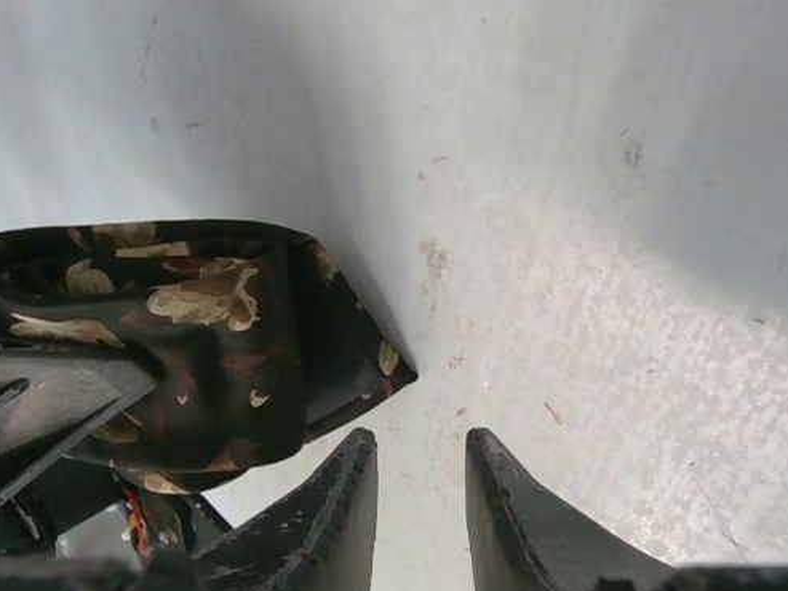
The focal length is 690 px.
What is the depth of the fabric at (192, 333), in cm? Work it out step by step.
Real span: about 8.4 cm
Edge pixels: (127, 224), (270, 462)
Span in pixels = sqrt((270 - 127)^2 + (462 - 224)^2) = 278 px
Distance = focal length * real span / span in pixels = 690 * 8.4 / 278 = 20.8 cm
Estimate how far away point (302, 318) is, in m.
0.23
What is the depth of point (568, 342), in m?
0.18
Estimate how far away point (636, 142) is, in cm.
14.5
